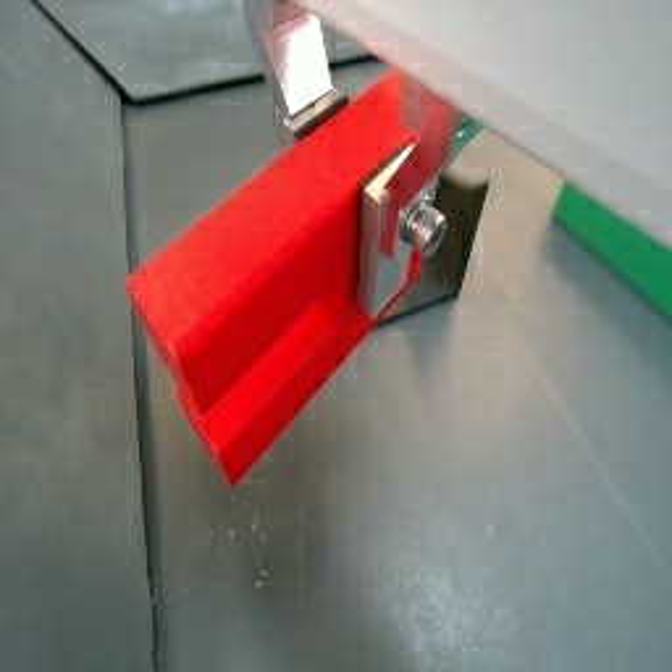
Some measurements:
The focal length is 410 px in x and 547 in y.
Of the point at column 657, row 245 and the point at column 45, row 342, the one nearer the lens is the point at column 45, row 342.
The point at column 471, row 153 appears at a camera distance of 391 millimetres.
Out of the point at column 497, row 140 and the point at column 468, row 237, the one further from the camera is the point at column 497, row 140.
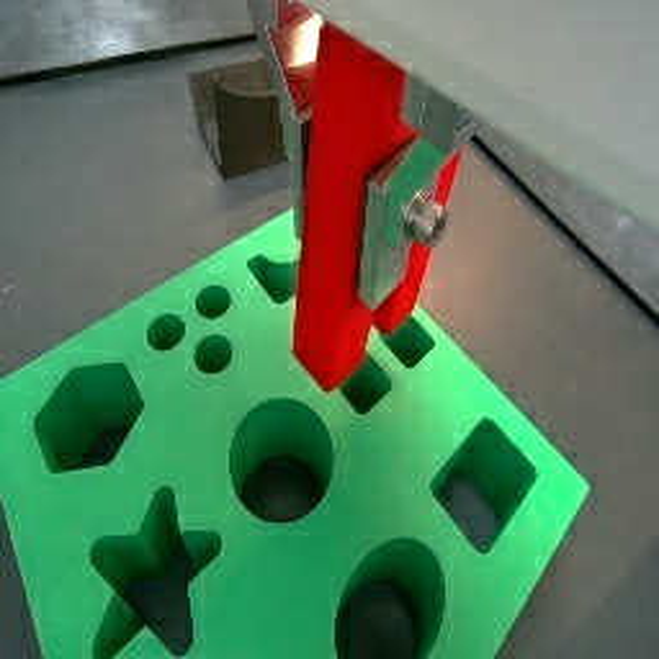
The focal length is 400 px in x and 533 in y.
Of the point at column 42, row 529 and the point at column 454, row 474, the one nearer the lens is the point at column 42, row 529.
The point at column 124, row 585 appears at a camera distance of 207 millimetres.
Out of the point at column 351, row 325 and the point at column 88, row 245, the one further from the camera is the point at column 88, row 245.
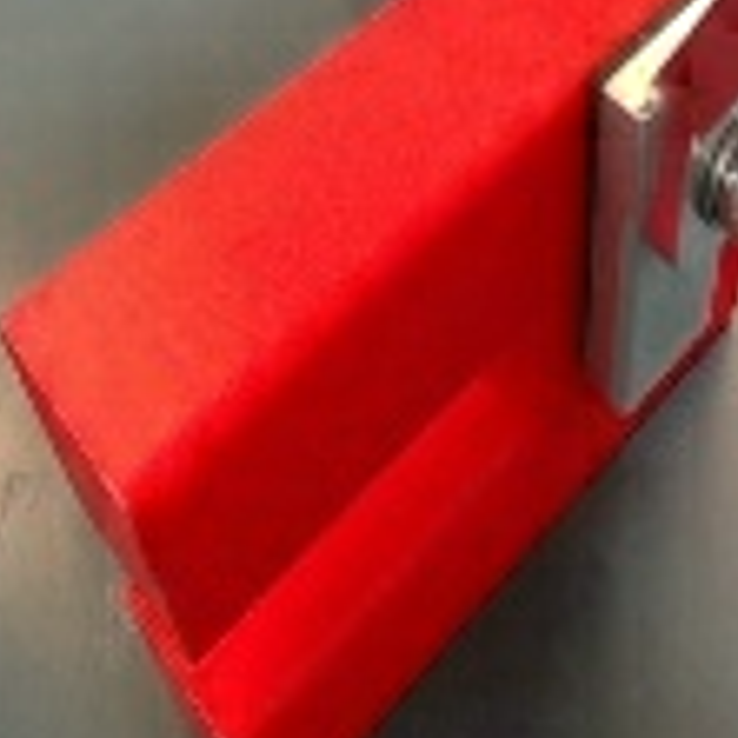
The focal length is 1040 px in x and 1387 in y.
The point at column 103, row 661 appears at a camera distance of 159 millimetres.
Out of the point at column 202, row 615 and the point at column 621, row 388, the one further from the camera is the point at column 621, row 388.
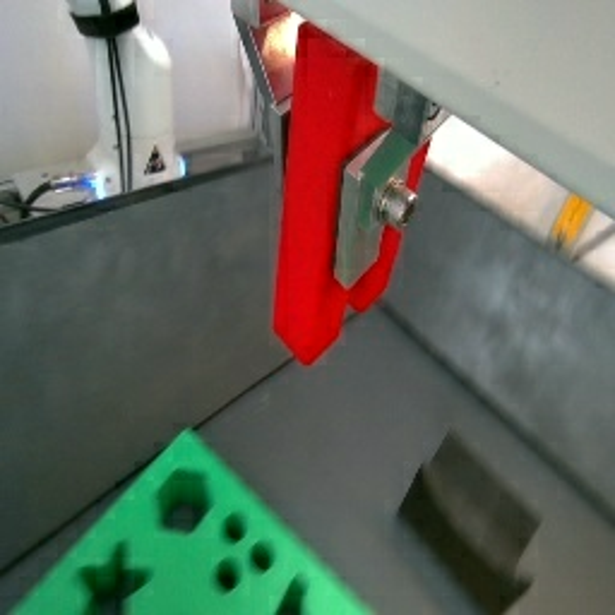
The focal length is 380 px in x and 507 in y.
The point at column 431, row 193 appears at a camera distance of 663 millimetres.
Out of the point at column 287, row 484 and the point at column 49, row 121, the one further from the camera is the point at column 49, row 121.
